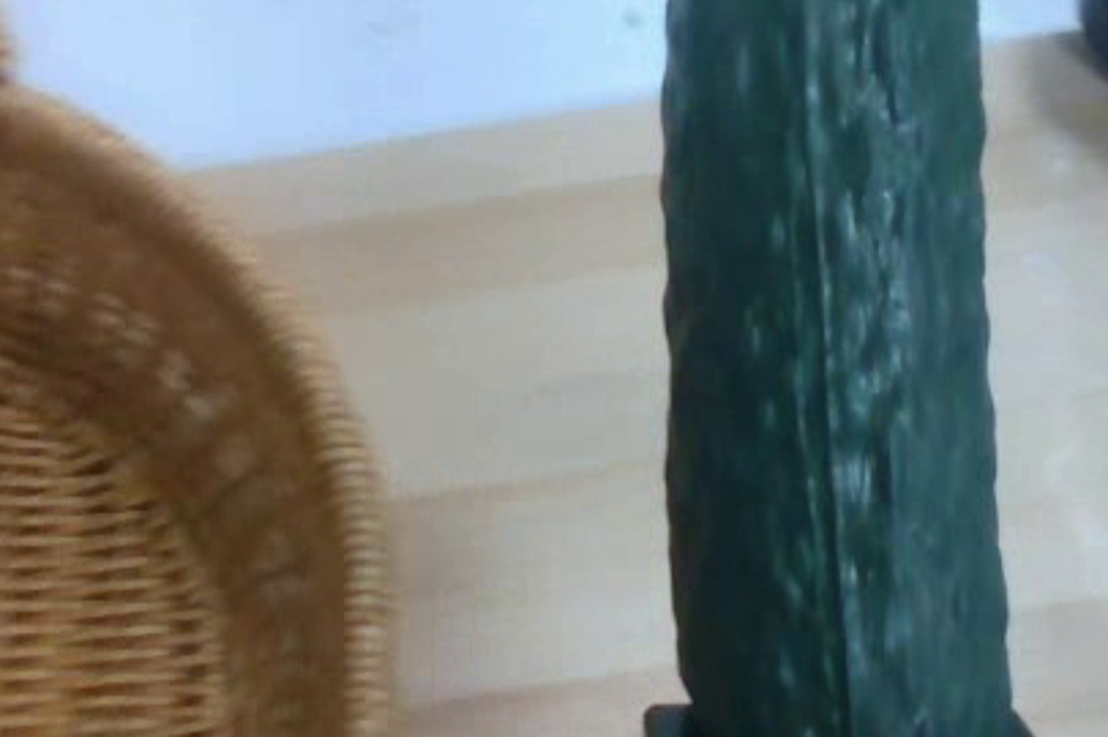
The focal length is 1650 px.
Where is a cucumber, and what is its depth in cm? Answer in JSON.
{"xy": [839, 582], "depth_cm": 14.8}
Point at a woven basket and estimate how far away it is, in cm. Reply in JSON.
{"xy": [36, 569], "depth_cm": 36.6}
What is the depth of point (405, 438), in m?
0.376
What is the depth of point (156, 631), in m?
0.360
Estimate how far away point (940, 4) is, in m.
0.156
